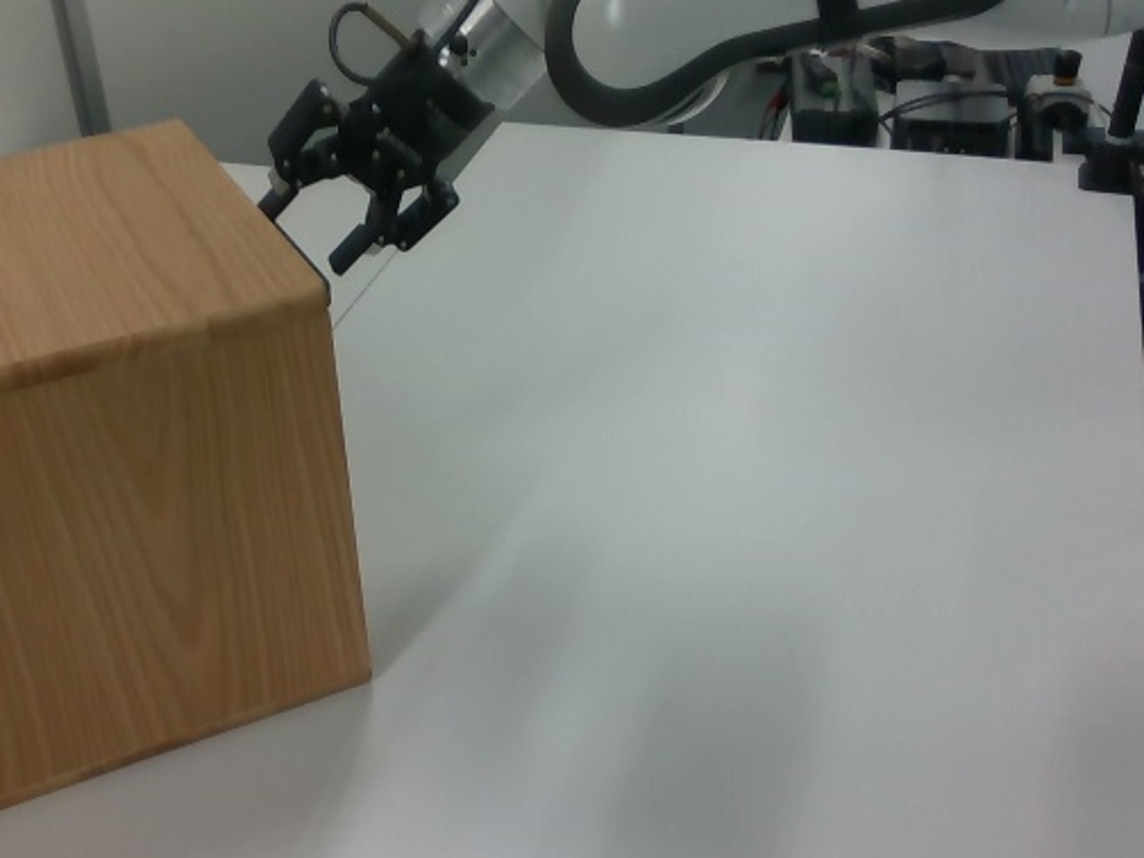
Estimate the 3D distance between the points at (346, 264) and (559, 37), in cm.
27.7
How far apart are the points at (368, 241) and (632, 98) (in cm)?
27.5
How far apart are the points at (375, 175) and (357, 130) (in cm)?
4.0
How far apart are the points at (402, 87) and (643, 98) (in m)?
0.195
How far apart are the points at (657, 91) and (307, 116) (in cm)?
25.3
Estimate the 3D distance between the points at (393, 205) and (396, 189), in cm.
1.3
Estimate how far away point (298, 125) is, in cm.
93.8
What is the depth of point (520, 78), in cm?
91.7
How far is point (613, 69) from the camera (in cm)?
79.0
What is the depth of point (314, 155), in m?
0.969
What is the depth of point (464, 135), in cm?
94.8
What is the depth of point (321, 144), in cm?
97.5
